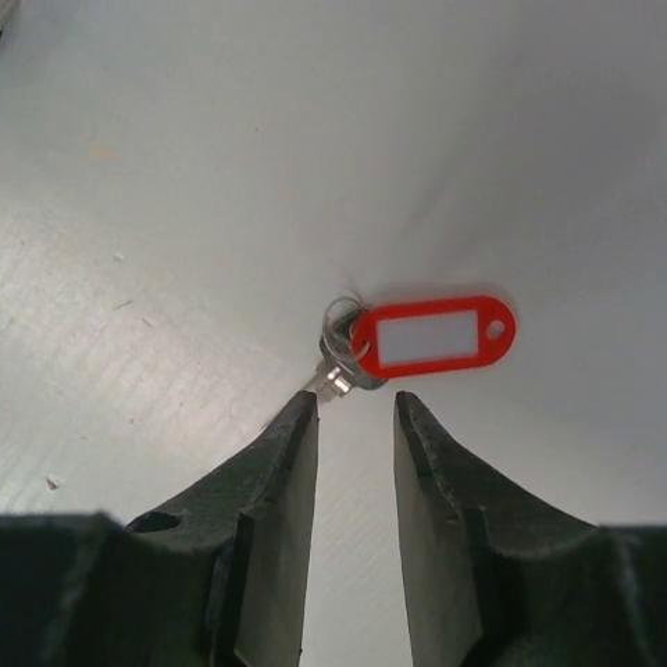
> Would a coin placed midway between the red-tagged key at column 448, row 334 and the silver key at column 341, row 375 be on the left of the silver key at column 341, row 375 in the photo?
no
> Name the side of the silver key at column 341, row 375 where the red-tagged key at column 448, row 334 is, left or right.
right
